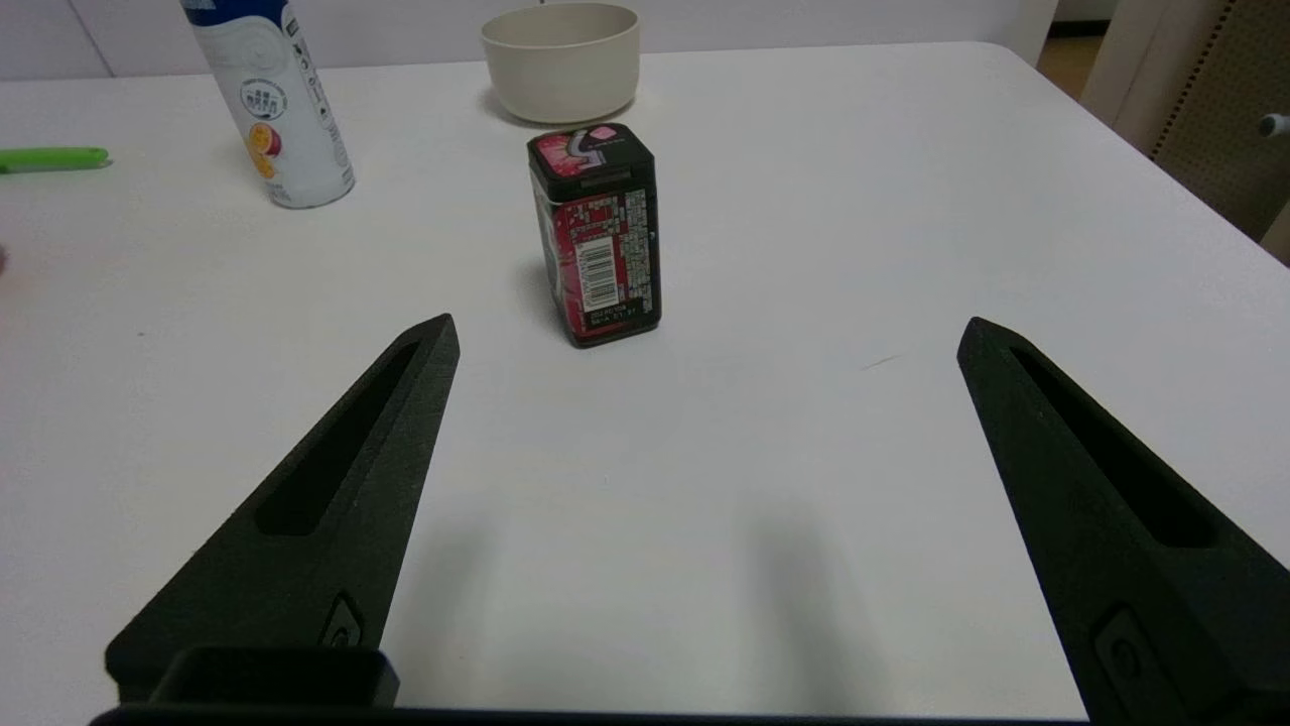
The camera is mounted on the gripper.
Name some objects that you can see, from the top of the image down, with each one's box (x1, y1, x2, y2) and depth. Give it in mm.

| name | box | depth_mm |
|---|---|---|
| white beverage can | [180, 0, 355, 208] | 333 |
| white bowl | [481, 3, 640, 123] | 430 |
| green pen | [0, 147, 109, 173] | 438 |

